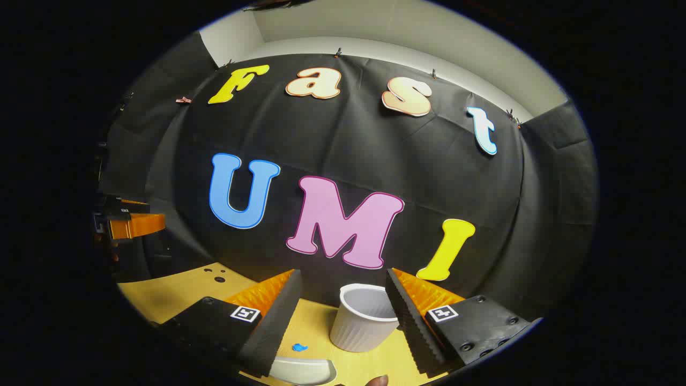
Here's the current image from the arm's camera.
In this picture, how far from the camera is point x=413, y=201? I need it in cm.
51.0 cm
how far between point x=459, y=163 and point x=304, y=110
I need it in cm.
57.0 cm
Depth estimate for point x=304, y=110, please. I need it in cm.
50.3 cm
how far apart point x=332, y=121 and point x=413, y=201
I need it in cm.
38.9 cm
Are the camera and point x=388, y=104 separated by more than 100 cm?
no
How far is point x=239, y=216 from where the picture was taken? I need it in cm.
54.1 cm
